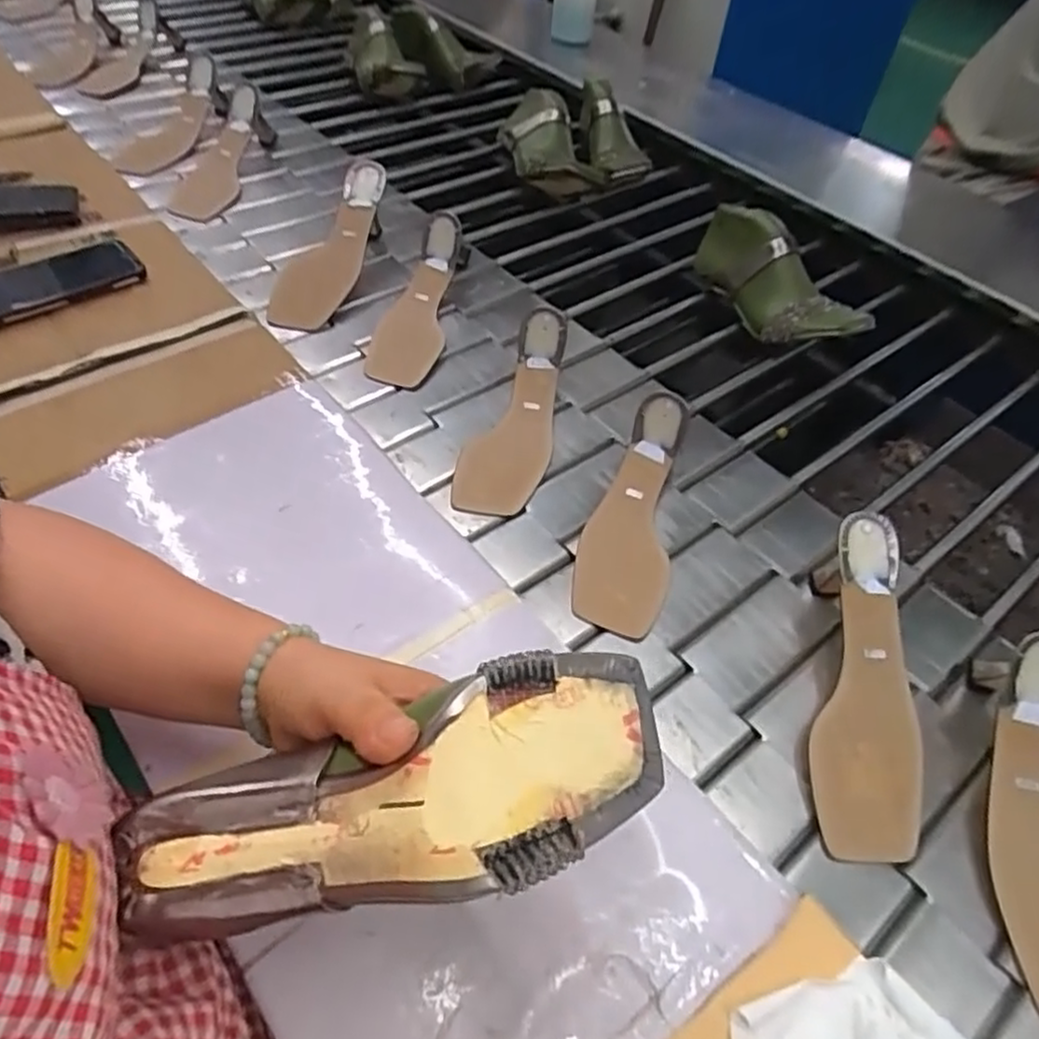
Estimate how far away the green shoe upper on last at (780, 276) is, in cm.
80.0
